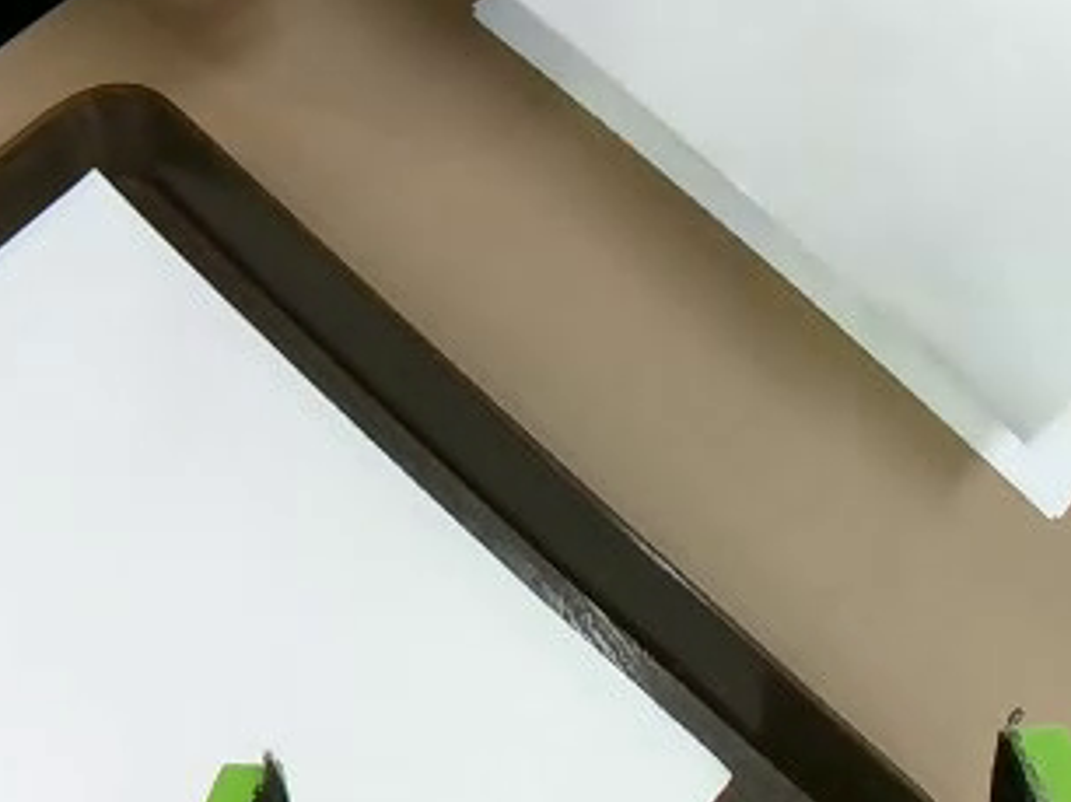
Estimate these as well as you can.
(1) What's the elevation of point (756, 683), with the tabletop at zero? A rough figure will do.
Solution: 19 mm
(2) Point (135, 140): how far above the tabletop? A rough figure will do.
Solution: 18 mm
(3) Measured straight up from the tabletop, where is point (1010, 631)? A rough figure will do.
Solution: 0 mm
